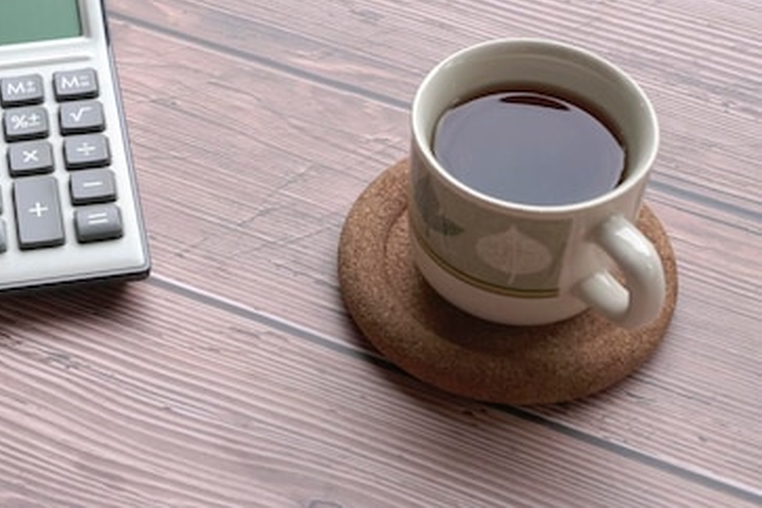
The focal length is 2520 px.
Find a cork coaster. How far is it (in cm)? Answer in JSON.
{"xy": [469, 336], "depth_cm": 68.3}
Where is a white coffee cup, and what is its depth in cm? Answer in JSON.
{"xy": [534, 231], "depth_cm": 64.2}
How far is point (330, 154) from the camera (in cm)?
73.1
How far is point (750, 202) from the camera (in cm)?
71.2
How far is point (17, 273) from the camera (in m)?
0.694
